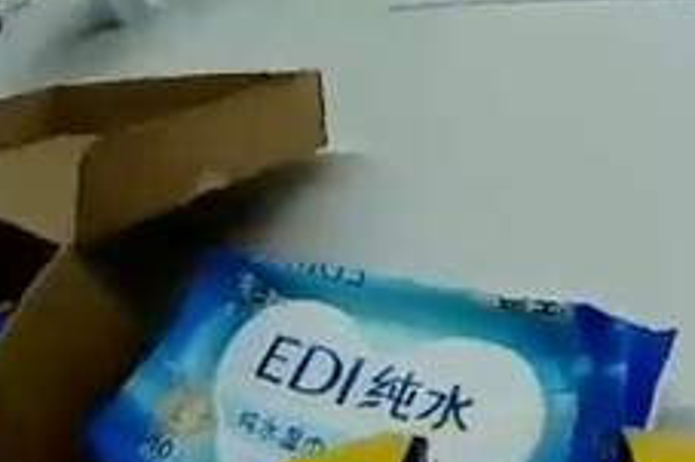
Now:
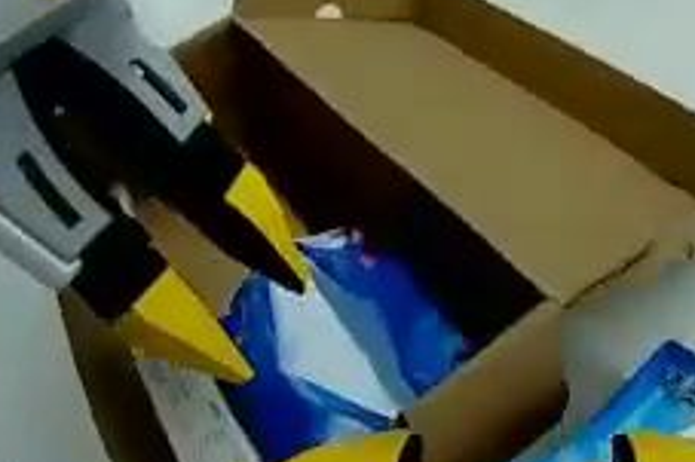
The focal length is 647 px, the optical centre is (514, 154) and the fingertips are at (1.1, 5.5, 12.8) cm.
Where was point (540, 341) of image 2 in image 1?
[64, 286]
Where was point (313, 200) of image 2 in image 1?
out of view
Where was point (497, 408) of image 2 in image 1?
[59, 358]
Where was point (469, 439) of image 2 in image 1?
[49, 393]
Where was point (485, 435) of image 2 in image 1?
[63, 387]
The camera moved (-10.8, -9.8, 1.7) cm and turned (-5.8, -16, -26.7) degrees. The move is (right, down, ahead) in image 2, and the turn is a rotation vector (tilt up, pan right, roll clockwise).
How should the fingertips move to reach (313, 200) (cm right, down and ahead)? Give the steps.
Same point in image 1: out of view, so can't triangulate
Depth ≈ 36.0 cm
Right of the camera ≈ -11.6 cm
Down from the camera ≈ 2.6 cm
From the fingertips = (right, down, depth) − fingertips = (-11.6, 2.6, 36.0) − (1.1, 5.5, 12.8) = (-12.7, -2.9, 23.2) cm
If I closed now, would that point be between the fingertips? no
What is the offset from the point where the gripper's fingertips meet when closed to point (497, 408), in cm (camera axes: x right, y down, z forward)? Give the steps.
Same point in image 1: (59, 358)
Lens distortion: large, but it has little effect on this depth
Corrected for the turn = (59, 358) rotated by (5.8, 16, 26.7) degrees = (267, 114)
Parallax in y = 114 − 408 = -294 px
Pixels from centre = 114 − 154 = -40 px
Depth = (focal length × move down − pixels from centre × move ahead) / parallax = (647 × (-9.8) − (-40) × 1.7) / (-294) = (-6340.6 − (-68)) / (-294) = -6272.6 / (-294) = 21.3 cm
Right of the camera ≈ -0.6 cm
Down from the camera ≈ 8.9 cm
From the fingertips = (right, down, depth) − fingertips = (-0.6, 8.9, 21.3) − (1.1, 5.5, 12.8) = (-1.7, 3.4, 8.5) cm
If I closed now, would that point be between the fingertips? no
